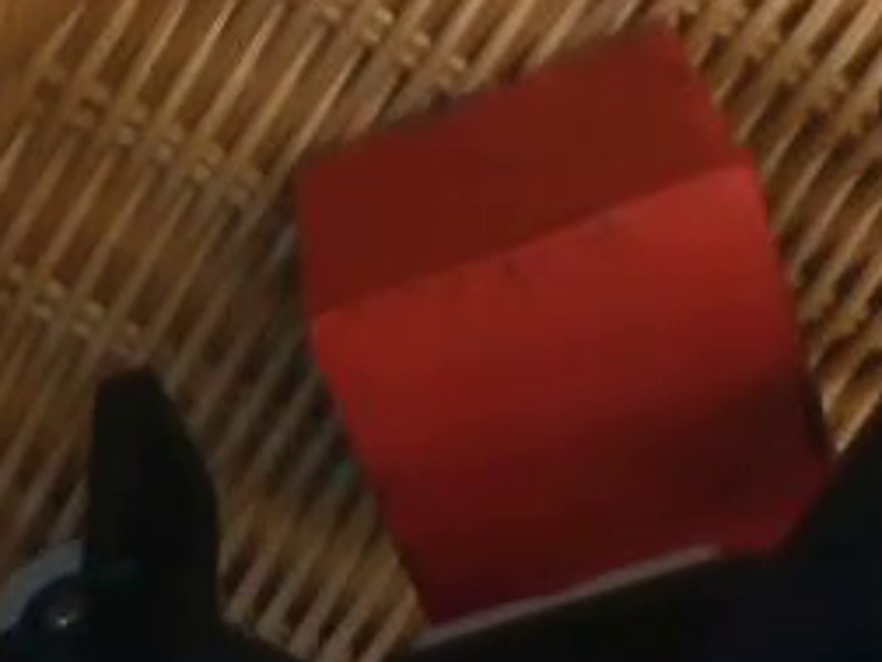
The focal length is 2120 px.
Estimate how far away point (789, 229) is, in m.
0.28
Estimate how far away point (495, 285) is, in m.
0.22
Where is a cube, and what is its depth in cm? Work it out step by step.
Pixel: (558, 331)
Edge pixels: (330, 394), (781, 263)
Size in the image = √((781 - 330)² + (394 - 263)²) = 470 px
True size ≈ 4.9 cm
Distance = focal length × true size / size in the image = 2120 × 4.9 / 470 = 22.1 cm
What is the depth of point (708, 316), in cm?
22.3
